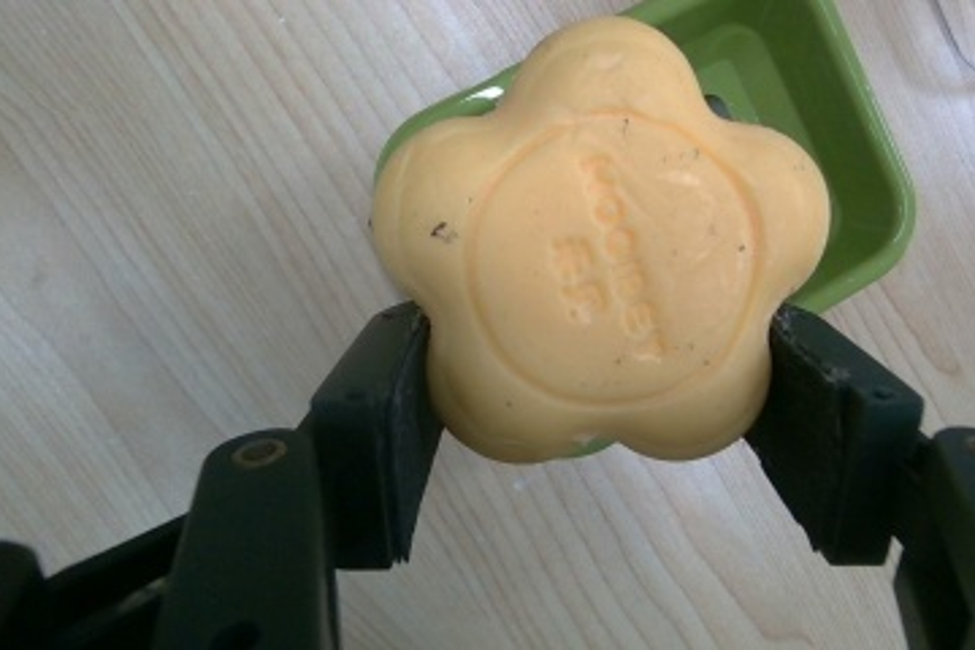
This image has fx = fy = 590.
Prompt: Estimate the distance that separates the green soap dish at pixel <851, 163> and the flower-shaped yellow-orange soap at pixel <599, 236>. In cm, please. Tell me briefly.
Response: They're about 12.6 cm apart.

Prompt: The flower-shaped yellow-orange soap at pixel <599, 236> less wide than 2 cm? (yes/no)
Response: No

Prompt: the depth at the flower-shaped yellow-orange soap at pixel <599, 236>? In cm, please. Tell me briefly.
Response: Around 6.3 cm.

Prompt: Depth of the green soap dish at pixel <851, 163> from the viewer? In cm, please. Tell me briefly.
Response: Depth: 15.8 cm.

